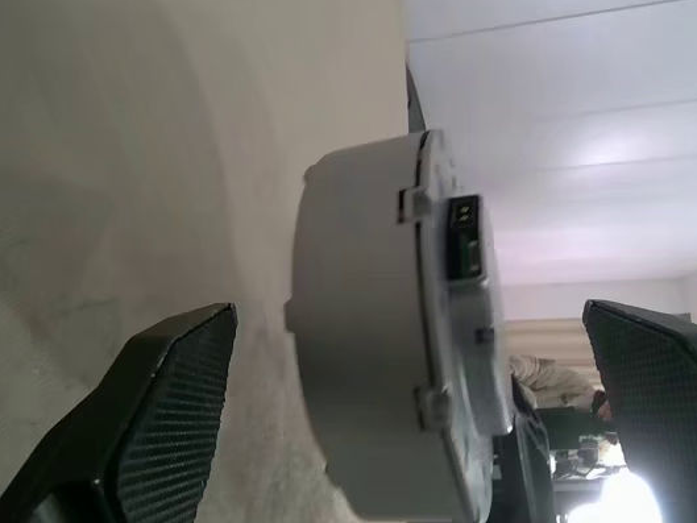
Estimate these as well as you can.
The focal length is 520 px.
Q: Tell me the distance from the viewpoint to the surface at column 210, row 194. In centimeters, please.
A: 17.4
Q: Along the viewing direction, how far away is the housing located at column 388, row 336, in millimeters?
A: 93
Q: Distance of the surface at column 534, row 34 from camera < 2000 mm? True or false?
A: true
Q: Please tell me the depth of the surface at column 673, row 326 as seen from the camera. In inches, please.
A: 3.0
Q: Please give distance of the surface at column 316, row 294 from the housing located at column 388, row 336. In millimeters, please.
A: 16
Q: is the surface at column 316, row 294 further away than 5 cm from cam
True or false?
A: true
